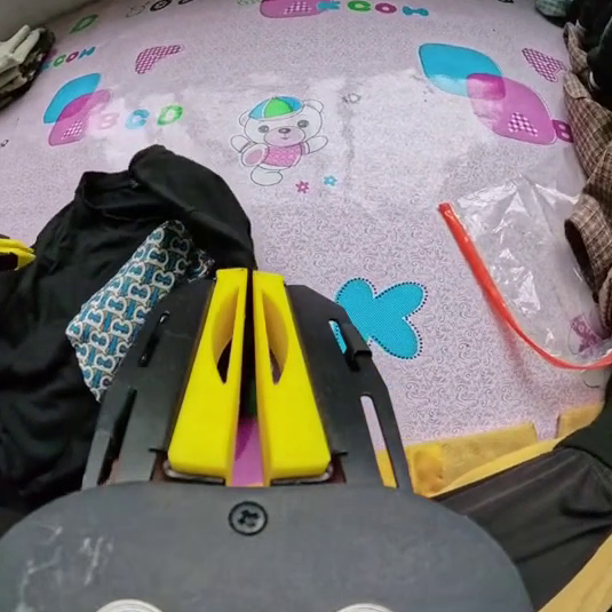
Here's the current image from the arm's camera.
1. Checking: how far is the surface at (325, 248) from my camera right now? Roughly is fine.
34cm
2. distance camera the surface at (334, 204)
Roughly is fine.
35cm
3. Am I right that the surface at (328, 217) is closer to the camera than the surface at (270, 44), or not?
Yes
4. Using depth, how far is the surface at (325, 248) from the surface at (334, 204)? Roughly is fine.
5cm
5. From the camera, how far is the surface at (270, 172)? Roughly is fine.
36cm
